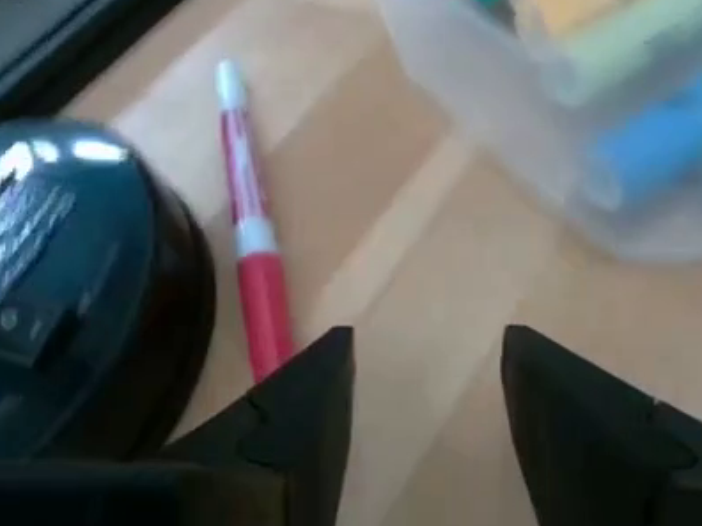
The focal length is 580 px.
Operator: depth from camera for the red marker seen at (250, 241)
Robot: 16cm
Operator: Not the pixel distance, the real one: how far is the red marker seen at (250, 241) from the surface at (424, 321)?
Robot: 5cm
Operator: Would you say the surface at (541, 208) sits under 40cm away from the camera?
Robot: Yes
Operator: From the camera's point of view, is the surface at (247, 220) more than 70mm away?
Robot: Yes
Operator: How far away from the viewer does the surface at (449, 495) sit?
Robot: 12cm
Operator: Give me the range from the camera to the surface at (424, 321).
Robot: 14cm
